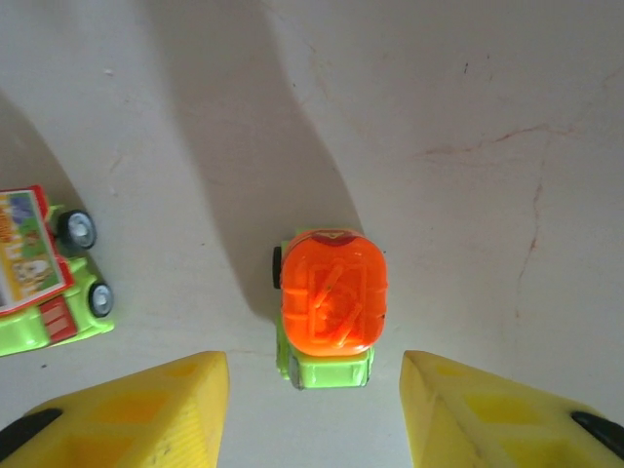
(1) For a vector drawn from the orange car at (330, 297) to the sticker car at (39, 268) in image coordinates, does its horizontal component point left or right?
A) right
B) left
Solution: B
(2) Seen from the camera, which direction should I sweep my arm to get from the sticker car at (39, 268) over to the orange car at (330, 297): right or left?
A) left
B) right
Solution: B
